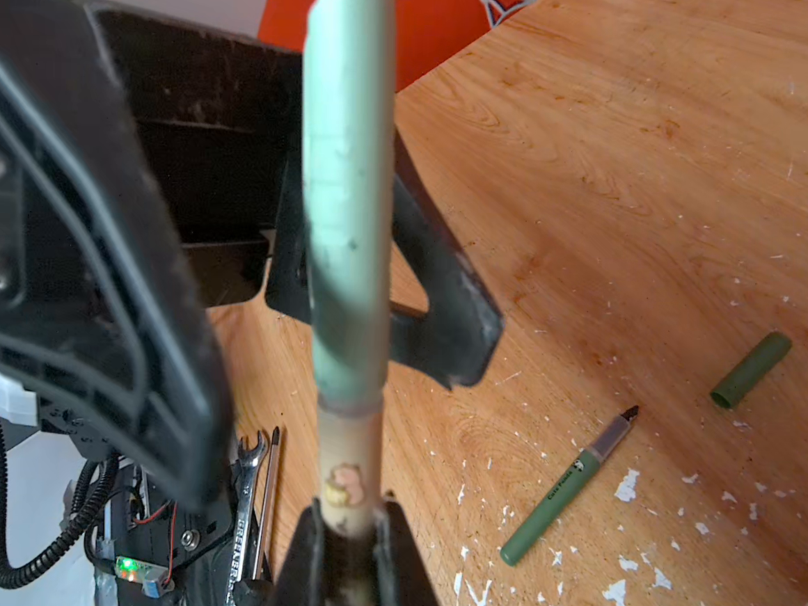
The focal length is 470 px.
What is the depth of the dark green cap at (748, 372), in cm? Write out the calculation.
Physical size ≈ 6.1 cm
Edge pixels: (717, 405), (785, 334)
Apparent size = √((785 - 717)² + (405 - 334)²) = 98 px
Depth = focal length · physical size / apparent size = 470 · 6.1 / 98 = 29.3 cm
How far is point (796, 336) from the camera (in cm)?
29.5
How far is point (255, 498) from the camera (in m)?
0.363
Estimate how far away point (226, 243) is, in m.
0.131
